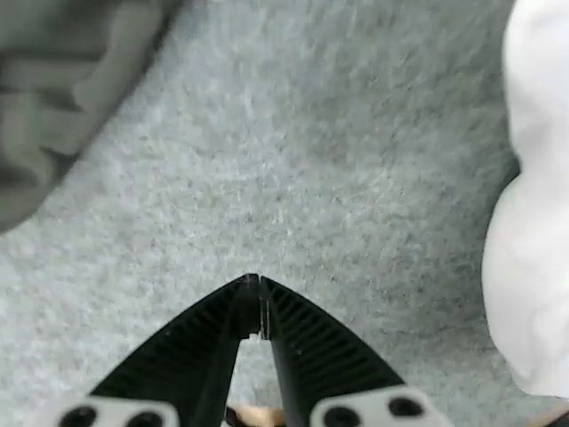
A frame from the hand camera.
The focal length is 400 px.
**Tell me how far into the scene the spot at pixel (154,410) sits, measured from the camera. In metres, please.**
It's roughly 0.073 metres from the lens.

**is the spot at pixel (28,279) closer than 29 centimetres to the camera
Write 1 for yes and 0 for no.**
1

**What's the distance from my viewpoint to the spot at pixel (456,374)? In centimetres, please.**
I'd estimate 21.4 centimetres.

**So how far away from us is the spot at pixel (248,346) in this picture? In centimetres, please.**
Somewhere near 20.2 centimetres.

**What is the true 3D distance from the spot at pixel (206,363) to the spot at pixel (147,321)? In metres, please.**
Around 0.117 metres.

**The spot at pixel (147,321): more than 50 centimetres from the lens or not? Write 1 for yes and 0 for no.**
0

